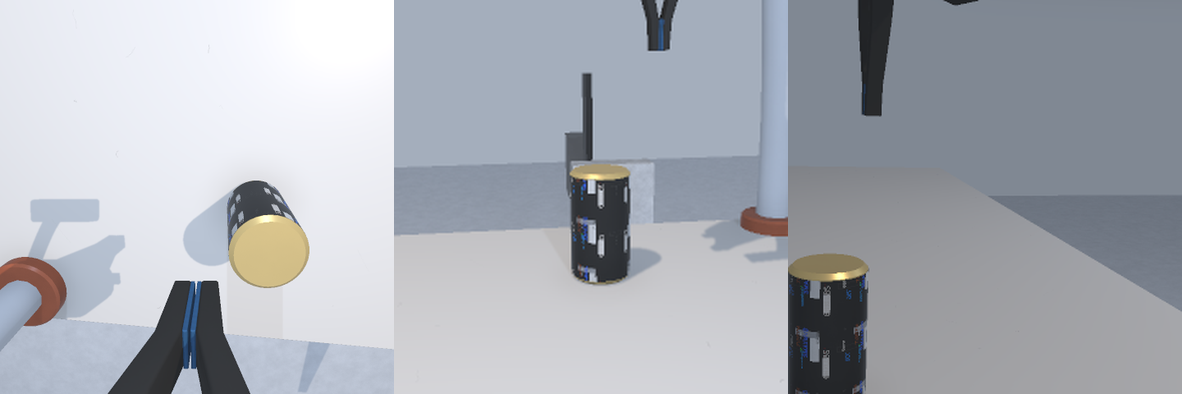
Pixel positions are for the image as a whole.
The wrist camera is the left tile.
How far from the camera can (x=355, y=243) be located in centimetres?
36.7

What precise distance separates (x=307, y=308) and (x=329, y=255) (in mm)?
79

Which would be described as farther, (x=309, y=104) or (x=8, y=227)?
(x=8, y=227)

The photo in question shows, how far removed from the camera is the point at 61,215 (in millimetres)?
387

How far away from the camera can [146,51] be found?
32.5 cm

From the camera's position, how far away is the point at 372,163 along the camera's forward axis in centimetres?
33.8

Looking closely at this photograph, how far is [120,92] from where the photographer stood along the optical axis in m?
0.34

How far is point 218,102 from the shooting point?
33.3 cm

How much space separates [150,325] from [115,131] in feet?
0.84

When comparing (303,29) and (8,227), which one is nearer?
(303,29)

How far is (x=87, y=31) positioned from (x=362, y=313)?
462 millimetres

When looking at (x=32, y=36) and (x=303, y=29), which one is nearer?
(x=303, y=29)

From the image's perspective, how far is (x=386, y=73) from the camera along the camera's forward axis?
0.31 m

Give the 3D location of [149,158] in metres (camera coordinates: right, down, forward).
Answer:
(-0.053, -0.043, 0.357)

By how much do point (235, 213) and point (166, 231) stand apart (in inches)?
4.83

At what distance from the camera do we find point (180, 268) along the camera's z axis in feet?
1.30

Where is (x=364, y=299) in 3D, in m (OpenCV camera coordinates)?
(0.217, 0.133, 0.388)

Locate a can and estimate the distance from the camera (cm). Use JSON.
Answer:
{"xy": [264, 236], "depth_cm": 24.3}
